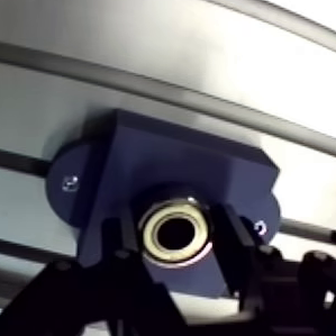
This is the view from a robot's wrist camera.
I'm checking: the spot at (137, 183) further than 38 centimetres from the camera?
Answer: No.
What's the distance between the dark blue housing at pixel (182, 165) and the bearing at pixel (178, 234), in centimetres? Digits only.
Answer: 2.9
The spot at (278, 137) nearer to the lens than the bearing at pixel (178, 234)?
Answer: No.
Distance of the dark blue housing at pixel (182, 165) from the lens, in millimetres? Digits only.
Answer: 179
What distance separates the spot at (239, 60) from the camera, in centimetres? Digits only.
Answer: 18.9
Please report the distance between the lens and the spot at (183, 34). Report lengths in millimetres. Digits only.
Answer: 181
